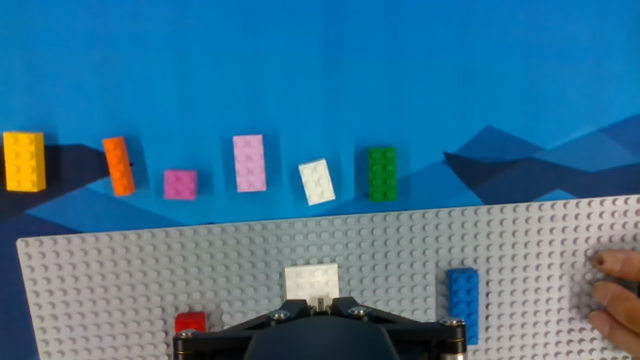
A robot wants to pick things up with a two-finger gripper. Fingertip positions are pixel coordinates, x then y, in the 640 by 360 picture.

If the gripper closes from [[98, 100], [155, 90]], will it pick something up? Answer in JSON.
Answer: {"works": false, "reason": "misses"}

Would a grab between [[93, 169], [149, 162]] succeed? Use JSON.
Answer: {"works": true}

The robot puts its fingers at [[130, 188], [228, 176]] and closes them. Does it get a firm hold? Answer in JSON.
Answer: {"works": false, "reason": "blocked"}

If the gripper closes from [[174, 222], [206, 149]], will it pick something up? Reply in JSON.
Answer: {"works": true}

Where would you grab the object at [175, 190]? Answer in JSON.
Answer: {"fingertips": [[147, 182], [217, 183]]}

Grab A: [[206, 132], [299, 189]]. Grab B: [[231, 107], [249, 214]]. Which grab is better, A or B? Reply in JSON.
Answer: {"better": "B", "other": "blocked"}

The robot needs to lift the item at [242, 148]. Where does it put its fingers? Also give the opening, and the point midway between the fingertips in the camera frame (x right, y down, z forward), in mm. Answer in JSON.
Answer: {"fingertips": [[218, 162], [284, 160]], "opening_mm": 38, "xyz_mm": [-42, -15, 262]}

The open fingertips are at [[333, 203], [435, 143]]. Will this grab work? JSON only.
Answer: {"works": false, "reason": "blocked"}

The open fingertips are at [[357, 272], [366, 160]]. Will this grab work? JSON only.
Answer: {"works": false, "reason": "finger_hits_object"}

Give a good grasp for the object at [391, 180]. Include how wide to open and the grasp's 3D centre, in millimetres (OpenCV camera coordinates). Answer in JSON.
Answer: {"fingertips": [[348, 175], [411, 172]], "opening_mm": 38, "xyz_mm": [33, -8, 268]}

